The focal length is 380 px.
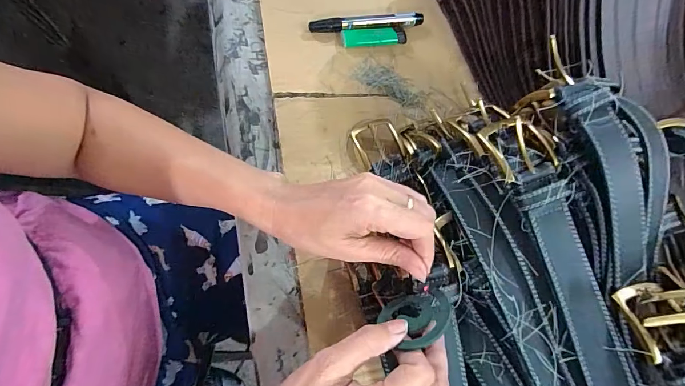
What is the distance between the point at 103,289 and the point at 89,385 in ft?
0.24

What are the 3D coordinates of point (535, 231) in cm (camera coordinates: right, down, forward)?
(15.2, 3.0, 29.8)

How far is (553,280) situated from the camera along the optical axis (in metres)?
0.30

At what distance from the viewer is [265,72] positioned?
1.404 ft

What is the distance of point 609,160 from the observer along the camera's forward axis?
292 mm

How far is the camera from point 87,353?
298 millimetres

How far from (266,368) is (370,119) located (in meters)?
0.27

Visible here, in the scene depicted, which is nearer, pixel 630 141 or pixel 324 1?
pixel 630 141

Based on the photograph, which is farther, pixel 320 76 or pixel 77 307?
pixel 320 76

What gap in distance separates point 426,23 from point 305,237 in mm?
351

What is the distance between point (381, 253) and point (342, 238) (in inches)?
1.22

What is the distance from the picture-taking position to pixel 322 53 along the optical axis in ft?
1.46

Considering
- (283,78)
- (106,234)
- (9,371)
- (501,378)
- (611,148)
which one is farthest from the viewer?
(283,78)

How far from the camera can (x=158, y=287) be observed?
403 mm

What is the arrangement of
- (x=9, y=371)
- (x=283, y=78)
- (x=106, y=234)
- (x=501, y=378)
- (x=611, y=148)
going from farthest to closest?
(x=283, y=78) > (x=106, y=234) > (x=501, y=378) > (x=611, y=148) > (x=9, y=371)

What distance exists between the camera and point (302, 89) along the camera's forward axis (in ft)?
1.39

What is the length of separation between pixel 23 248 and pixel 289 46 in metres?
0.32

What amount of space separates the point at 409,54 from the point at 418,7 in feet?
0.23

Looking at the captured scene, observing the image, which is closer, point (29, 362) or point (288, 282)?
point (29, 362)

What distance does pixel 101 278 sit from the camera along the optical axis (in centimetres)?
33.0

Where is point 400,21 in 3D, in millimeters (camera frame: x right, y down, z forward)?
(72, -212, 469)

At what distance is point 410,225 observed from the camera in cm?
25.4

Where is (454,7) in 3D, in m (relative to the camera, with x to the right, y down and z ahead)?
(0.142, -0.234, 0.477)
